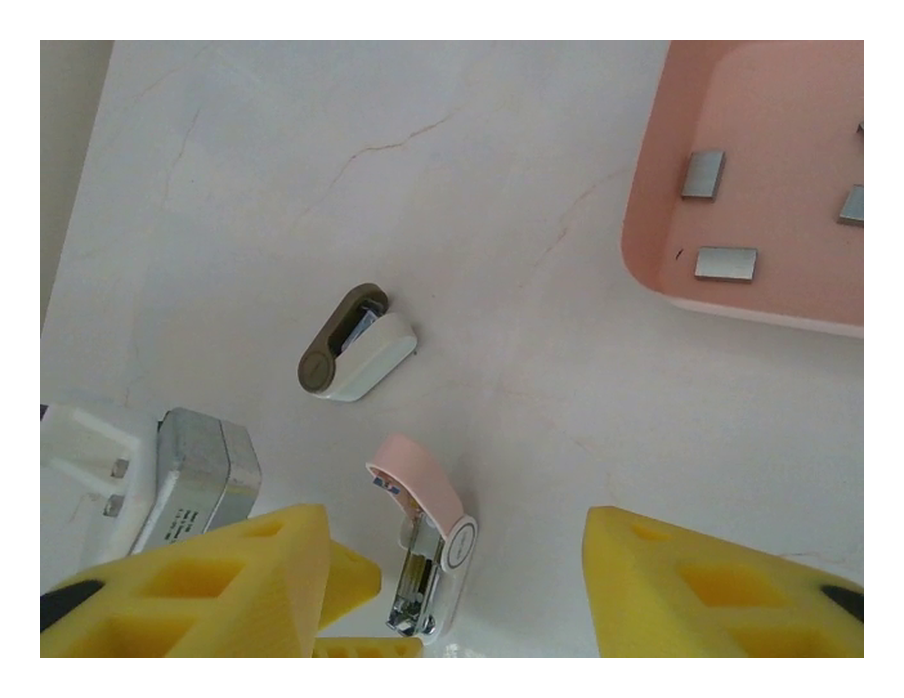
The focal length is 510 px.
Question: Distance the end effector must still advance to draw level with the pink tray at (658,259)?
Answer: 13.5 centimeters

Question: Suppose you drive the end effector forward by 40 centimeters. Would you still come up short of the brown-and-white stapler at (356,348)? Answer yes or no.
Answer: no

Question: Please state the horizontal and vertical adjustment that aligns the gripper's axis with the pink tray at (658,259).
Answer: 8.4 centimeters to the right and 1.2 centimeters up

